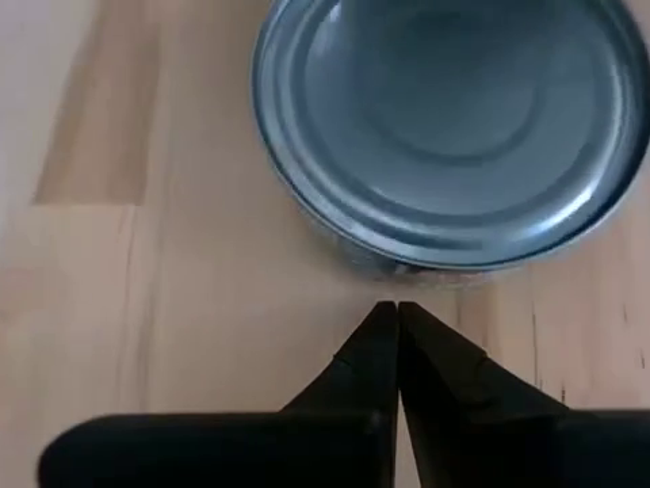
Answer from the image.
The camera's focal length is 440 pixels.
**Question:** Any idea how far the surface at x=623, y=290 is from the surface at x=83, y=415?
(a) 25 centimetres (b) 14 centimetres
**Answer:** (b) 14 centimetres

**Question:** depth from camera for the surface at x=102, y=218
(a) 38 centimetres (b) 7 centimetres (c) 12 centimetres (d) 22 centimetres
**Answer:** (c) 12 centimetres

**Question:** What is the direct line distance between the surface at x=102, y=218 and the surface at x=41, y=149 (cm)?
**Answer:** 3 centimetres

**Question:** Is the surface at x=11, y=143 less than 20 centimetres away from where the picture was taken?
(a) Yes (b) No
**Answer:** (a) Yes

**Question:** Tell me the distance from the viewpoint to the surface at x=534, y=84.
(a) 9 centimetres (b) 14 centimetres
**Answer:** (a) 9 centimetres

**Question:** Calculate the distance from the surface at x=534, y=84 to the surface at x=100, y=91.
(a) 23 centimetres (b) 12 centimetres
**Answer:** (b) 12 centimetres

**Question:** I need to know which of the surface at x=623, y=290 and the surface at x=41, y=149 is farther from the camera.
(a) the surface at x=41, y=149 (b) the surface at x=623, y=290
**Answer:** (a) the surface at x=41, y=149

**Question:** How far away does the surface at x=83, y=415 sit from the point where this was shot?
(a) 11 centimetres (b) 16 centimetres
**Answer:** (a) 11 centimetres

